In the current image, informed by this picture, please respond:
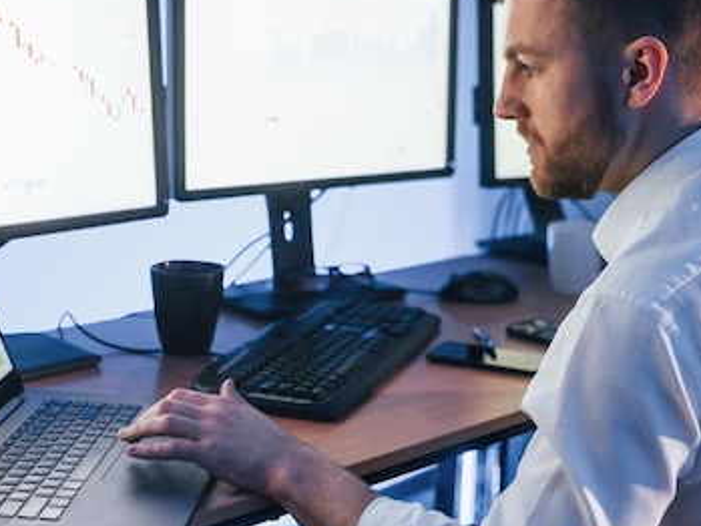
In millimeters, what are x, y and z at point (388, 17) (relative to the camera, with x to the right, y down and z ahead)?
(61, -392, 2049)

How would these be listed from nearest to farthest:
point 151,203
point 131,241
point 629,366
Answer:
point 629,366 → point 151,203 → point 131,241

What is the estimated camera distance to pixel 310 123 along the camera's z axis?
1980mm

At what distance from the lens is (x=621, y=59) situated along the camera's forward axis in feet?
3.82

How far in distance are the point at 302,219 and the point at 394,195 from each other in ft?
1.93

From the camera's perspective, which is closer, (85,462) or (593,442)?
(593,442)

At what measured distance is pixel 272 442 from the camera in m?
1.23

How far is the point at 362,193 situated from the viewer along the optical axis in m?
2.54

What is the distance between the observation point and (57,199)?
167 centimetres

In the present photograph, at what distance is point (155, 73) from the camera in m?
1.76

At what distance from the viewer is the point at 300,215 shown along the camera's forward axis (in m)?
2.05

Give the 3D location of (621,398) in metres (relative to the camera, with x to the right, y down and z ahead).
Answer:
(0.21, 0.10, 0.98)

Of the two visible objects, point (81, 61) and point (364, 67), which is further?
point (364, 67)

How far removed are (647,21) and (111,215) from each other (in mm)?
840

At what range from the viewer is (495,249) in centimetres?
241

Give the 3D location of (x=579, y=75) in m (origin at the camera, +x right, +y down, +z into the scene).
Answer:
(0.21, -0.18, 1.19)

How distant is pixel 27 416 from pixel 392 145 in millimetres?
904

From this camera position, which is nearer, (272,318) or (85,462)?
(85,462)

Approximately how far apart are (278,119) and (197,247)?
1.52 feet

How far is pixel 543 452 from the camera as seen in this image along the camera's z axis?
1.04m

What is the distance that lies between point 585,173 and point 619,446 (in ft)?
1.12

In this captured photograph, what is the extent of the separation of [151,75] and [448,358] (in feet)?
1.82

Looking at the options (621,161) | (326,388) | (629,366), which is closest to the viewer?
(629,366)
